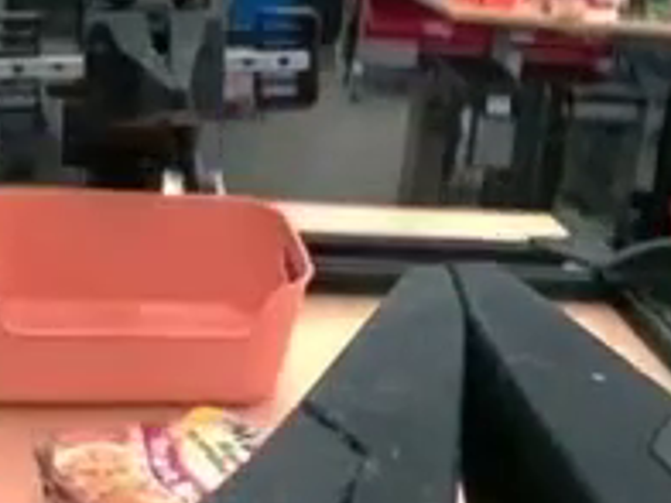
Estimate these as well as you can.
The spot at pixel (x=453, y=49) appears at a camera distance of 3.42 metres.
As far as I can tell, the spot at pixel (x=566, y=63) is 3.27 metres from the camera.
Of the spot at pixel (x=391, y=70) and the spot at pixel (x=604, y=470), nearest the camera position is the spot at pixel (x=604, y=470).
